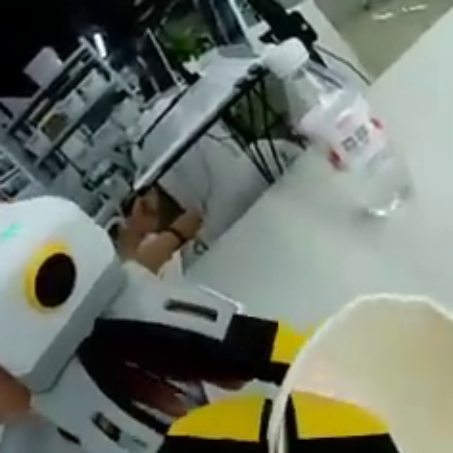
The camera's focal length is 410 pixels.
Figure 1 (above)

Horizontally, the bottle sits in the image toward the right.
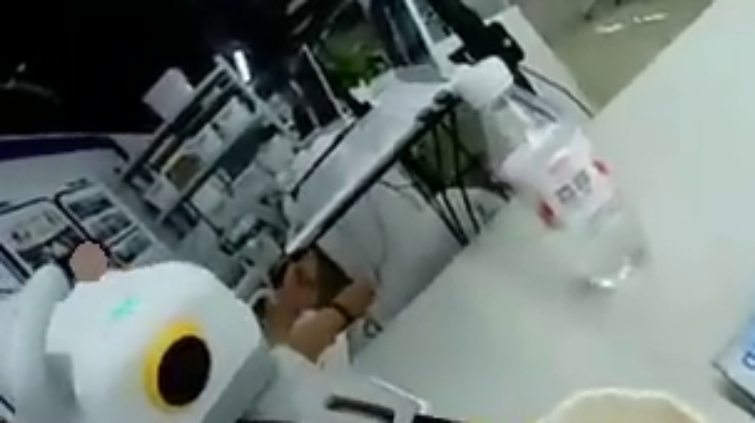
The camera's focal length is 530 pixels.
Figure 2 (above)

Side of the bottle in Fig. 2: right.
